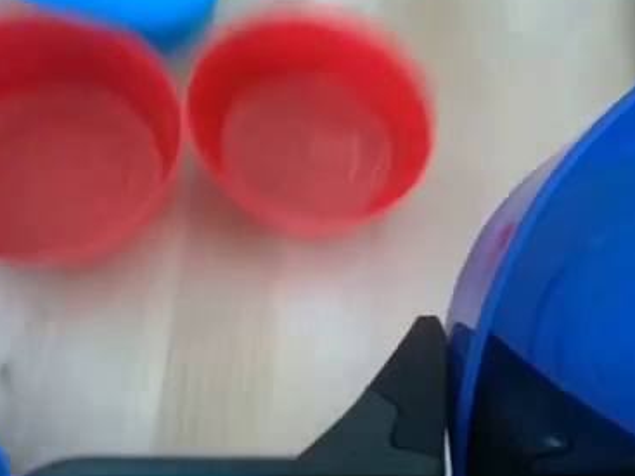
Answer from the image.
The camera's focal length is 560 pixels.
How far into the scene is the spot at (11, 260), counting from the camera? In cm, please. Digits only.
26.9
Estimate how far from the lens the spot at (144, 234) is. In cm, please. Digits only.
30.5
Check: the spot at (213, 381) nearer than 70 cm to camera? True or false?
True
20 cm: is the spot at (56, 160) farther than that from the camera? True or false?
True
From this vantage point, how far off is the spot at (151, 284)? In cm, please. Digits only.
30.0
How far is the spot at (102, 267) from me, looking through this camera? In cm, please. Digits only.
29.9
Camera-to-spot at (250, 61) range? In cm, please. Digits only.
32.3
Please give distance of the spot at (250, 61) from the spot at (144, 234). In cm, please. Digits only.
11.1
